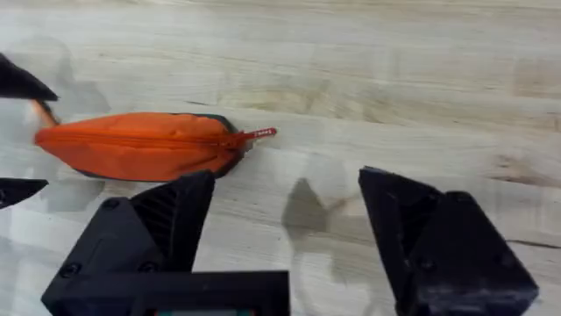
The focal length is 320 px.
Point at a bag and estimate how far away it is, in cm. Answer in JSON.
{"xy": [133, 146], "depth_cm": 32.8}
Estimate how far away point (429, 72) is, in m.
0.361
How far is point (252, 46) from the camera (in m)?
0.415
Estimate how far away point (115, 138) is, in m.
0.332
